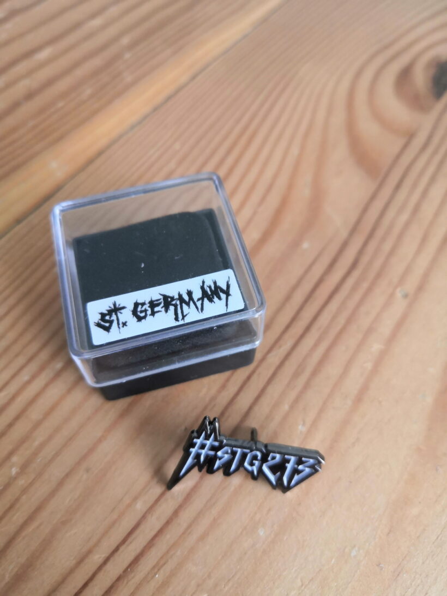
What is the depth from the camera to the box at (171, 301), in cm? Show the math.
Edges: (137, 186), (178, 384)
Real size parallel to the image plane ≈ 4.7 cm
Size in the image = √((178 - 137)² + (384 - 186)²) = 202 px
Focal length ≈ 460 px
Distance = focal length · real size / size in the image = 460 · 4.7 / 202 = 10.7 cm
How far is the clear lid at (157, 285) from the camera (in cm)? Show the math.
Edges: (135, 187), (177, 384)
Real size parallel to the image plane ≈ 4.6 cm
Size in the image = √((177 - 135)² + (384 - 187)²) = 201 px
Distance = focal length · real size / size in the image = 460 · 4.6 / 201 = 10.5 cm
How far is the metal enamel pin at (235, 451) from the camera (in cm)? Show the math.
Edges: (182, 453), (324, 457)
Real size parallel to the image plane ≈ 3.2 cm
Size in the image = √((324 - 182)² + (457 - 453)²) = 142 px
Distance = focal length · real size / size in the image = 460 · 3.2 / 142 = 10.4 cm
